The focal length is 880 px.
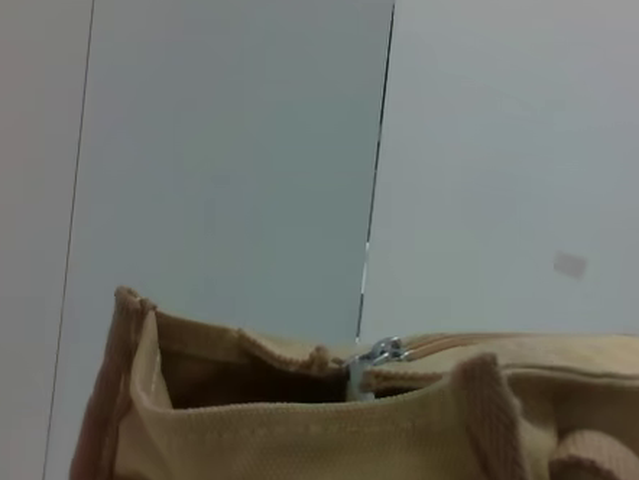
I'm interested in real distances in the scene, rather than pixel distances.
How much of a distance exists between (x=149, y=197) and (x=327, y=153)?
26.1 centimetres

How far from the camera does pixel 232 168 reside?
721 mm

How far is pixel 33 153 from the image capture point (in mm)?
534

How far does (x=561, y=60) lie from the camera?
91.4 centimetres

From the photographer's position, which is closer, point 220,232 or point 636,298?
point 220,232

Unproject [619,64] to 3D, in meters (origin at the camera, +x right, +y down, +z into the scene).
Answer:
(0.296, -0.173, 0.909)

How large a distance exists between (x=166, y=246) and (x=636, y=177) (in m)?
0.499

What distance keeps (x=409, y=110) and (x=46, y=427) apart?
20.47 inches

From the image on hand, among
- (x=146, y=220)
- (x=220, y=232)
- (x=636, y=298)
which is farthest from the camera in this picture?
(x=636, y=298)

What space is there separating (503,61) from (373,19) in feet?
0.455

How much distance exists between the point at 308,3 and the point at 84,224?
1.116 ft

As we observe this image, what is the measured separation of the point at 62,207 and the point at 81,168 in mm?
30

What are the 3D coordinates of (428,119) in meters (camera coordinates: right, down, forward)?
(0.112, -0.124, 0.922)

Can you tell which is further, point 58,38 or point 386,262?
point 386,262

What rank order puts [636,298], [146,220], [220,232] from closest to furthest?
[146,220]
[220,232]
[636,298]

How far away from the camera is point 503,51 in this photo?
3.016 feet

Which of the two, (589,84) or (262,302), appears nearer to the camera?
(262,302)

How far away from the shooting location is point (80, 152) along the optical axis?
1.858 feet

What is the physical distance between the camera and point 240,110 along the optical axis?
2.380 feet

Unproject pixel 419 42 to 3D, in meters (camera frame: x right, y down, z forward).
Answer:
(0.102, -0.203, 0.926)

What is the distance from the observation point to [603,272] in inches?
35.44

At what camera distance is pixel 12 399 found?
53.2cm

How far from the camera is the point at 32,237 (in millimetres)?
535
